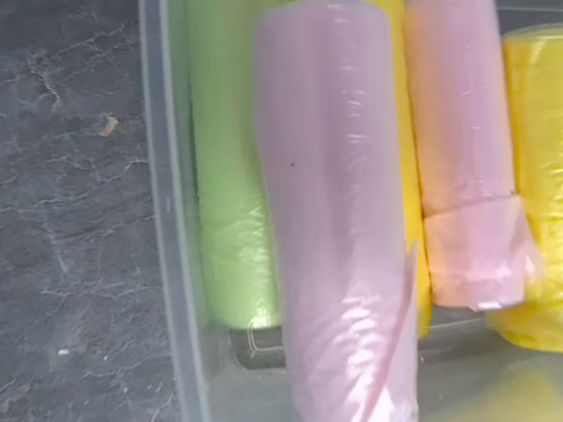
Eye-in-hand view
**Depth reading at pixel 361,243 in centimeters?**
16.8

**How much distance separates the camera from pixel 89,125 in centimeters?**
24.7

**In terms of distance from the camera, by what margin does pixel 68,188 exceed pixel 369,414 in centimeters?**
8.0

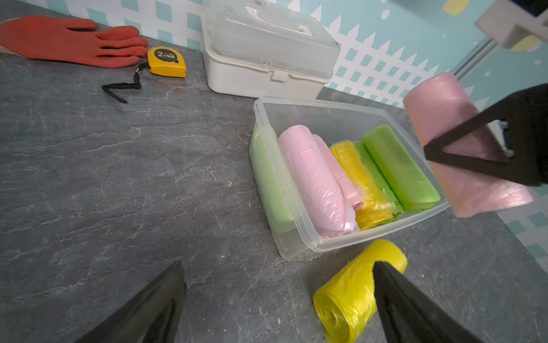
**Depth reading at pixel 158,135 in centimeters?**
27.5

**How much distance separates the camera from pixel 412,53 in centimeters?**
59.8

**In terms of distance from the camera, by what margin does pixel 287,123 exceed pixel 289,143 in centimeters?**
6.4

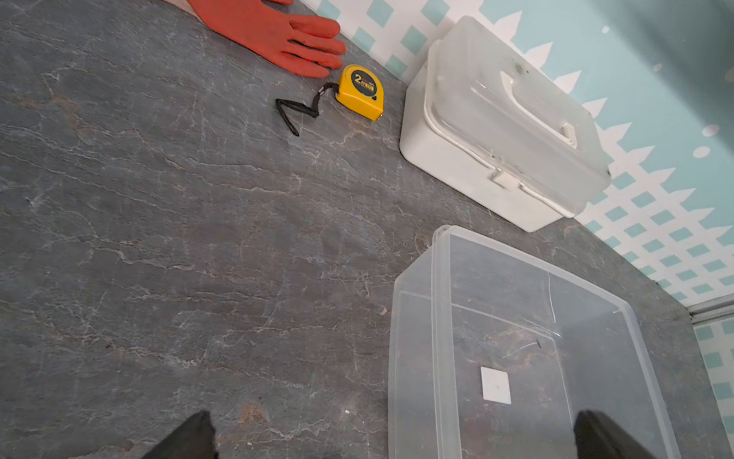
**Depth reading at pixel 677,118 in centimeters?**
51.6

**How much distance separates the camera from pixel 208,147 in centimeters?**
33.4

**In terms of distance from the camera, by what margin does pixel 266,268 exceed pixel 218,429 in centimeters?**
6.3

